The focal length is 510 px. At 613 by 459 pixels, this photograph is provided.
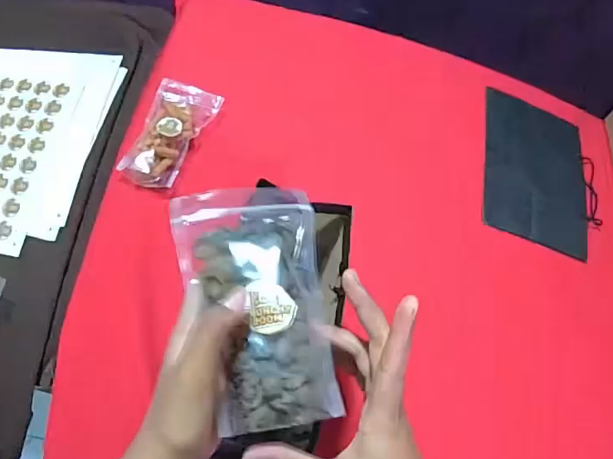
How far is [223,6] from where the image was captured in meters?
0.842

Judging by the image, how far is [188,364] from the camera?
27.5 cm

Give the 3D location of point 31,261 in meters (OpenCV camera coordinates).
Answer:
(-0.391, 0.037, 0.649)

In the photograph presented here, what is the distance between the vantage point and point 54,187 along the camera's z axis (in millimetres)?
694

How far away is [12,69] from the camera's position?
76.5 cm

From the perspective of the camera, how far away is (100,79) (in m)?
0.785

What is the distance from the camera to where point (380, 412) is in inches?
10.98

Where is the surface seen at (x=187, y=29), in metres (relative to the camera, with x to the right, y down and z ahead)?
(-0.192, -0.344, 0.798)

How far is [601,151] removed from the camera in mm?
887

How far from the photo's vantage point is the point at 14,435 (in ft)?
1.821

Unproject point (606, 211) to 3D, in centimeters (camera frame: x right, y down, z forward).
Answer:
(55.2, -5.1, 82.2)

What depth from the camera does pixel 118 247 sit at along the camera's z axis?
0.624 metres
